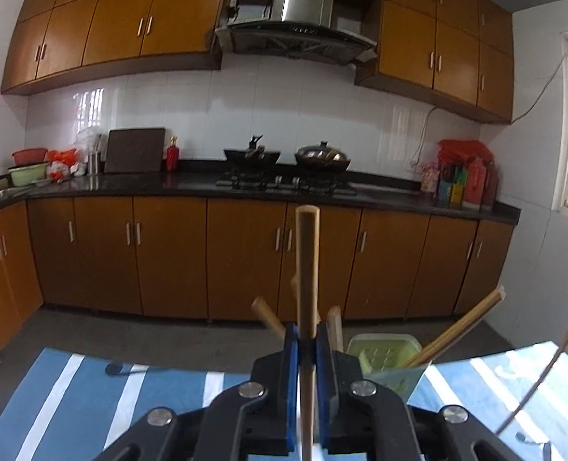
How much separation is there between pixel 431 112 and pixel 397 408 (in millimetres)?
2303

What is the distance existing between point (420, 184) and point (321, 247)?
1.063m

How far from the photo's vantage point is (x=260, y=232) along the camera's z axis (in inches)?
56.17

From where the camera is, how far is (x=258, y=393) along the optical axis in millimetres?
73

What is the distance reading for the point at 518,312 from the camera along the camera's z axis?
1459 mm

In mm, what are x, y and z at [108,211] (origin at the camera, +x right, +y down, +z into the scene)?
(-887, -115, 1308)

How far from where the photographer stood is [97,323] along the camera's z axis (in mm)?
1409

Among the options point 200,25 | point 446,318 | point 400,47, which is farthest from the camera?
point 446,318

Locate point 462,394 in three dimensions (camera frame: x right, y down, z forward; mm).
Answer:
(315, 288, 398)

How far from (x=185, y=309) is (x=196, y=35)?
1486 millimetres

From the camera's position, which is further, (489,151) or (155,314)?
(489,151)

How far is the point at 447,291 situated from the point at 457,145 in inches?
42.04

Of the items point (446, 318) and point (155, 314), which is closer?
point (155, 314)

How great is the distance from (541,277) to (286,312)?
160.5 centimetres

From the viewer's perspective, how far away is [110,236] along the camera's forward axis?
1.346m

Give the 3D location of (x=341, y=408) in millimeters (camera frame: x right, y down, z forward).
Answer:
(15, 48, 69)

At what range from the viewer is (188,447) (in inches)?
2.39

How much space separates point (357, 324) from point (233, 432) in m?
1.764

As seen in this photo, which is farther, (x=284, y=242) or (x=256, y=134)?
(x=256, y=134)

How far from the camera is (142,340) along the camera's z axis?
136.0cm

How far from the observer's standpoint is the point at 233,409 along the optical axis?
2.61 inches

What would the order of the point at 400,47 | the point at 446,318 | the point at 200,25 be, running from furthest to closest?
the point at 446,318 → the point at 400,47 → the point at 200,25

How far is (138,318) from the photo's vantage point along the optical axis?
1.534m
